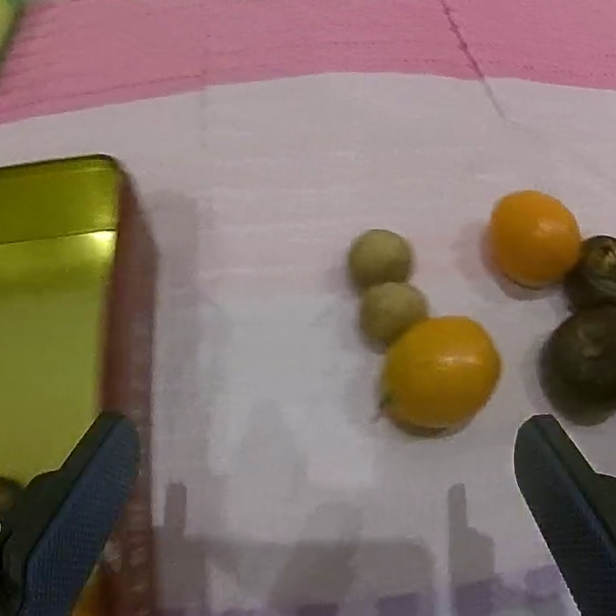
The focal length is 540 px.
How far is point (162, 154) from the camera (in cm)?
25.0
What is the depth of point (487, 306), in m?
0.206
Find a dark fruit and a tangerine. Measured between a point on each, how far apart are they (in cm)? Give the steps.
Dark fruit: at (606, 276), depth ~ 19.0 cm
Tangerine: at (533, 233), depth ~ 19.0 cm
Gap in the image plane ~ 3.6 cm
Depth gap = 19.0 - 19.0 = 0.0 cm
Straight-line distance = sqrt(gap in the image plane**2 + depth gap**2) = sqrt(3.6**2 + 0.0**2) = 3.6 cm
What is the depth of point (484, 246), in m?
0.221
